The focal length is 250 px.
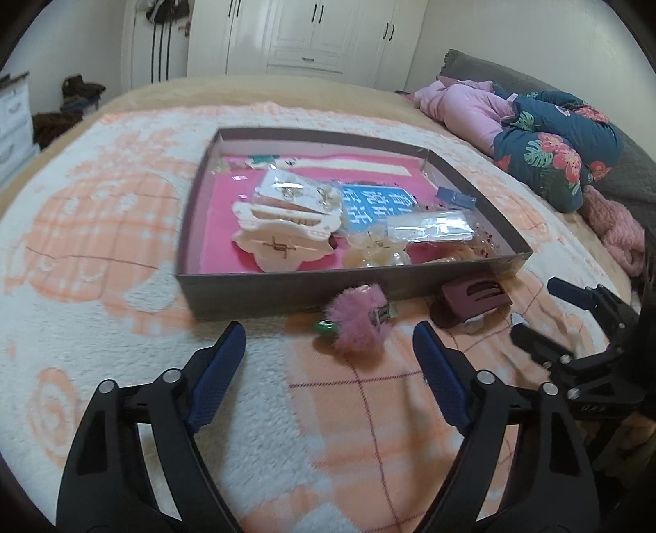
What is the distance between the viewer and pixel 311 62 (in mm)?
1936

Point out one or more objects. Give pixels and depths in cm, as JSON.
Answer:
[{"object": "small green bead", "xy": [327, 327], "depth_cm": 12.4}]

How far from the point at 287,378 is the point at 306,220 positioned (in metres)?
0.102

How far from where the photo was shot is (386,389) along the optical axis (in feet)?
0.387

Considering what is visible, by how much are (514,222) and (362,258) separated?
0.321 meters

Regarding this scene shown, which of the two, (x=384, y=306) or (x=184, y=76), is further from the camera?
(x=184, y=76)

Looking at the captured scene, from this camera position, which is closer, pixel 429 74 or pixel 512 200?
pixel 512 200

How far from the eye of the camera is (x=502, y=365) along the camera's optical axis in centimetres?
13.7

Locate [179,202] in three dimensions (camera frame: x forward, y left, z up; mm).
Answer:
(195, 133, 52)

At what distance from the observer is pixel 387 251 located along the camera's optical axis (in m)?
0.159

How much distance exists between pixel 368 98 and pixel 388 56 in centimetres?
189.2

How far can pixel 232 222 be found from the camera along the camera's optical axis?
0.190 meters

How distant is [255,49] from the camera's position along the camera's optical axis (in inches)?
66.23

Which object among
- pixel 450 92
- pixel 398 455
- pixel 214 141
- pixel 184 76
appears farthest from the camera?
pixel 184 76

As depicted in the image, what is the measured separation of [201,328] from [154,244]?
84 mm

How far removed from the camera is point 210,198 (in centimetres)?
20.7

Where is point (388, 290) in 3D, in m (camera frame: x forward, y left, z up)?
(0.152, -0.037, -0.018)

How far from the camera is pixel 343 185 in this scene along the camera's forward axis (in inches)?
10.28
